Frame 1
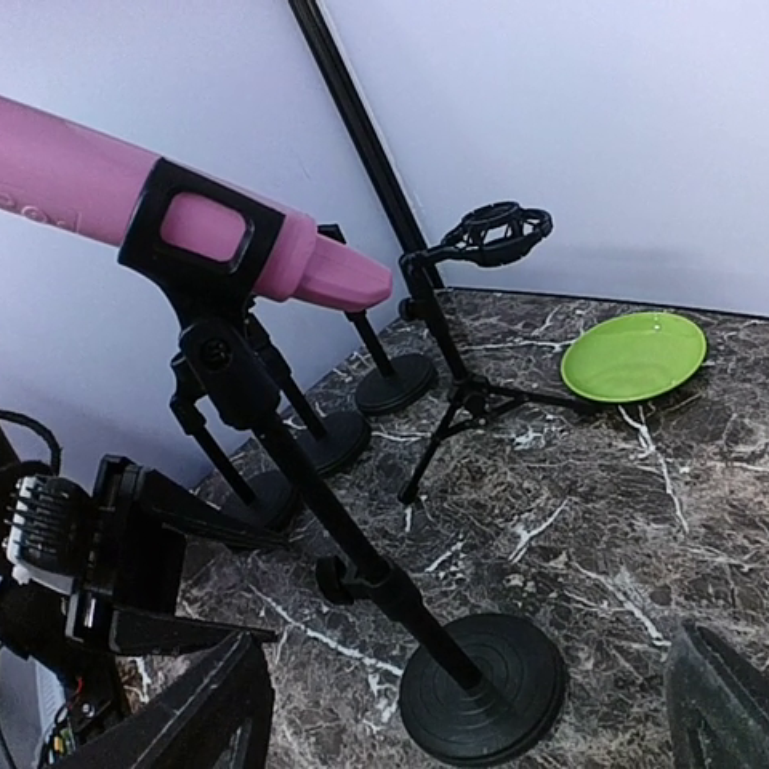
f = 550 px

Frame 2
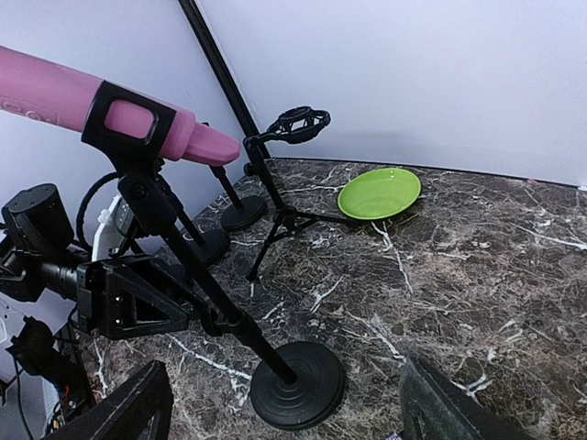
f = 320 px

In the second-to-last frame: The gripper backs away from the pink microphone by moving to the right.
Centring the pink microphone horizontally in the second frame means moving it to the right.
